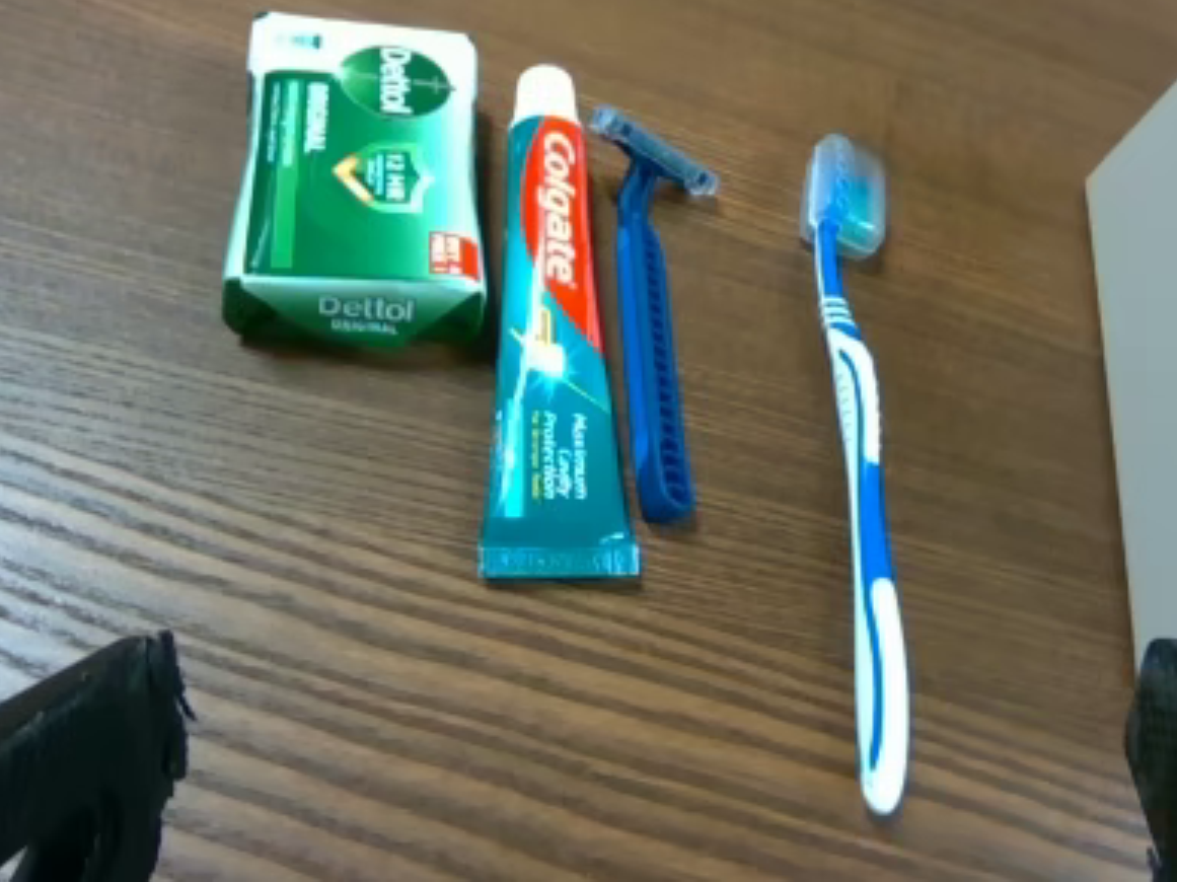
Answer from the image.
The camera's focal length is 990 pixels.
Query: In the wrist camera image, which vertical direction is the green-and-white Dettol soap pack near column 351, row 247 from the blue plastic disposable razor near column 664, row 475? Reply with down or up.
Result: up
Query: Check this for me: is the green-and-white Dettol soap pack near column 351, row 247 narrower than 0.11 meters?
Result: yes
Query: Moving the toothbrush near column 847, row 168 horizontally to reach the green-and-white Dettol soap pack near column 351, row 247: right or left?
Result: left
